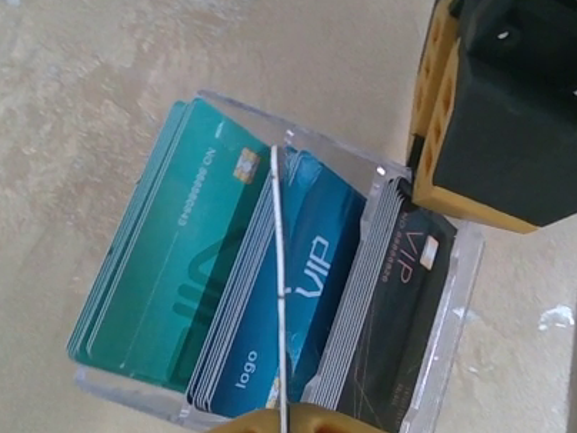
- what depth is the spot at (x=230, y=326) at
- ~0.167 m
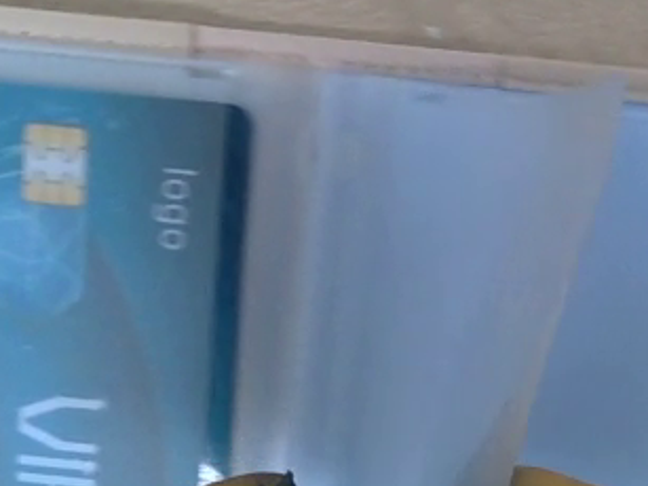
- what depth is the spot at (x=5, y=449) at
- ~0.130 m
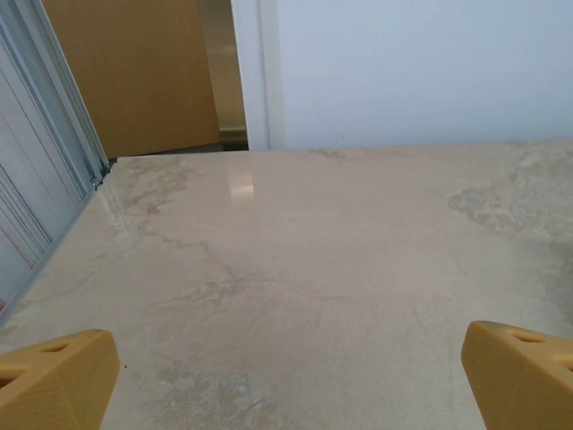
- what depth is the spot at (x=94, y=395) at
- ~0.085 m
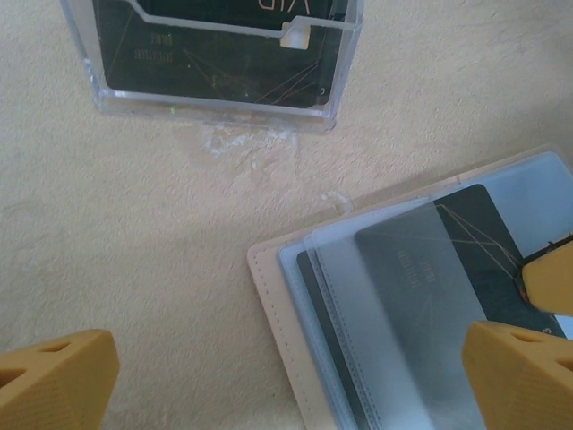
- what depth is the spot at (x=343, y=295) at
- ~0.131 m
